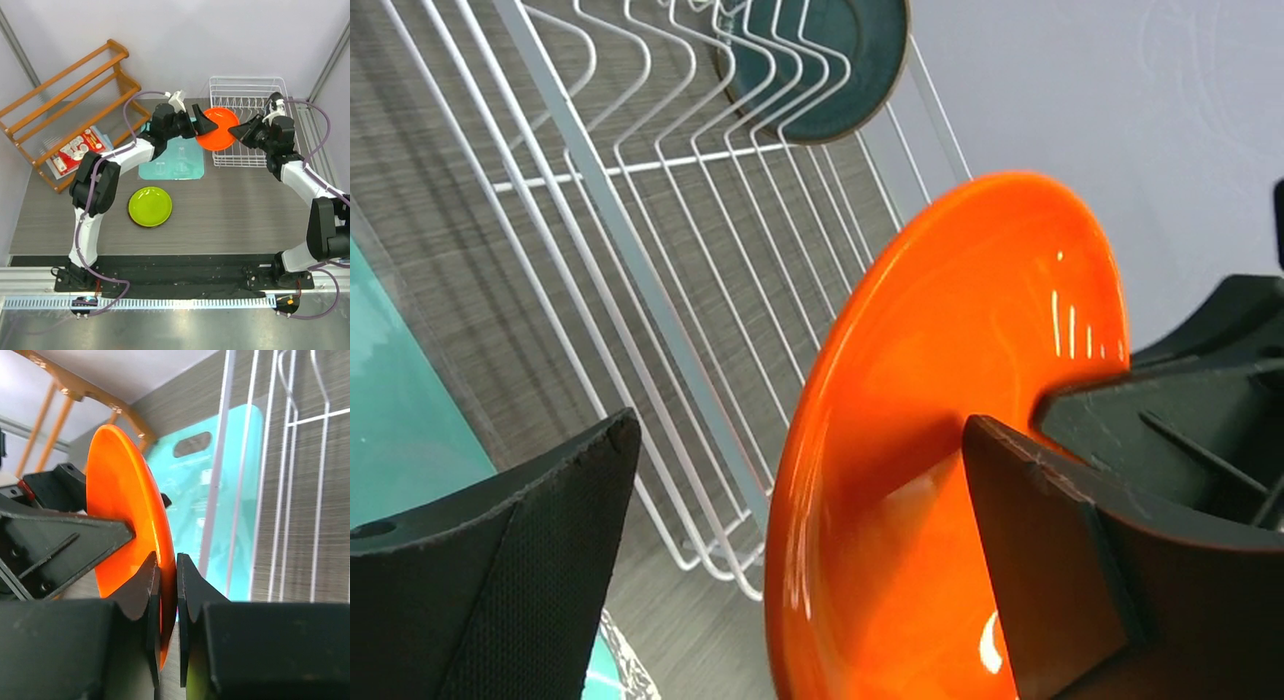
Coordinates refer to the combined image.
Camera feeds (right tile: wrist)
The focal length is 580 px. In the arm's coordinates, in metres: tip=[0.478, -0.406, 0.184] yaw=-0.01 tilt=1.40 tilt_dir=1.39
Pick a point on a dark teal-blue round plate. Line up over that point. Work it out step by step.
Dark teal-blue round plate: at (831, 66)
Spot straight below the gripper: (805, 423)
Offset right in the image ≈ 0.099 m
Offset up in the image ≈ 0.302 m
Image right, in the arm's axes = (cos(yaw), sin(yaw)) = (cos(-0.01), sin(-0.01)) = (1.000, -0.010)
Image up, in the arm's axes = (-sin(yaw), cos(yaw)) = (0.010, 1.000)
Move = offset right · image right + offset up · image up = 0.099 · (1.000, -0.010) + 0.302 · (0.010, 1.000) = (0.102, 0.301) m
New position = tip + move = (0.478, -0.406) + (0.102, 0.301) = (0.580, -0.105) m
Length of the move = √(0.102² + 0.301²) = 0.318 m
Already lined up (within 0.02 m)? 0.318 ≥ 0.02, so no
